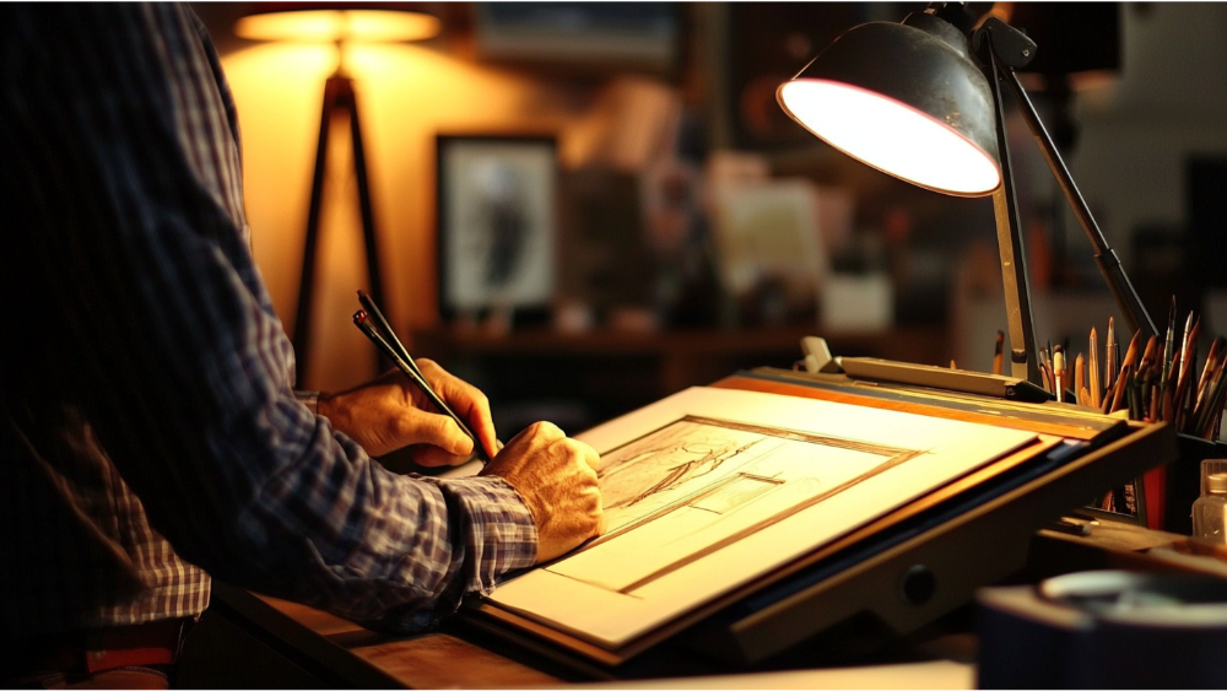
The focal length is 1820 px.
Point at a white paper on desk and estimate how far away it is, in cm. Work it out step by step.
Position in the image: (734, 498)
Opposite edges: (491, 598), (1028, 432)
Size in pixels = sqrt((1028 - 491)**2 + (598 - 432)**2) = 562 px
True size ~ 44.9 cm
Depth = focal length * true size / size in pixels = 1820 * 44.9 / 562 = 145.4 cm
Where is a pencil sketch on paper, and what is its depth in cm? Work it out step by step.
Position in the image: (709, 494)
Opposite edges: (547, 567), (915, 449)
Size in pixels = sqrt((915 - 547)**2 + (567 - 449)**2) = 386 px
True size ~ 31.7 cm
Depth = focal length * true size / size in pixels = 1820 * 31.7 / 386 = 149.5 cm
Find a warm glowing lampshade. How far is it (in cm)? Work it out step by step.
Position in the image: (903, 104)
Opposite edges: (810, 63), (996, 149)
Size in pixels = sqrt((996 - 810)**2 + (149 - 63)**2) = 205 px
True size ~ 17.1 cm
Depth = focal length * true size / size in pixels = 1820 * 17.1 / 205 = 151.8 cm
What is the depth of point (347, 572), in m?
1.36
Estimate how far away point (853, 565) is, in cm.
132.5
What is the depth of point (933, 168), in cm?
162.8
